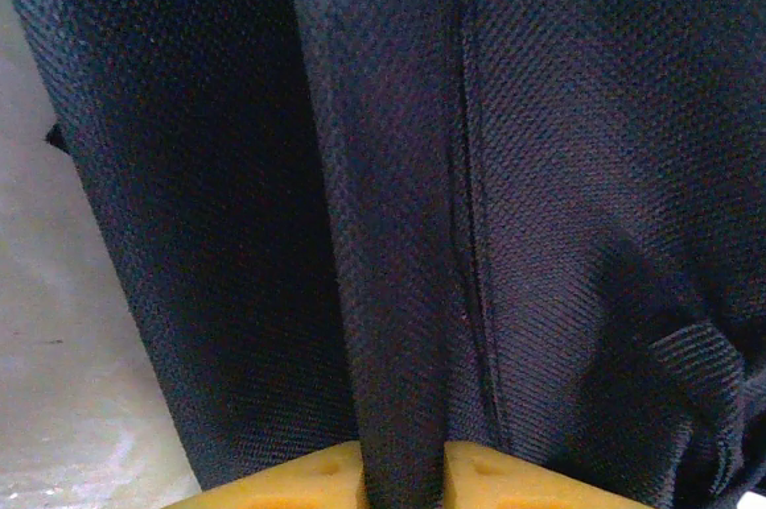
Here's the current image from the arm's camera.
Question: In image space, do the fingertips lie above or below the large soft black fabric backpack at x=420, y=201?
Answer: Below.

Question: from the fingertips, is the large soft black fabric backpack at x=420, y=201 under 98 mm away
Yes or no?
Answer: Yes.

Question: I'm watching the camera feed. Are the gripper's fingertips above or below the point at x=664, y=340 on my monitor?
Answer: Below.

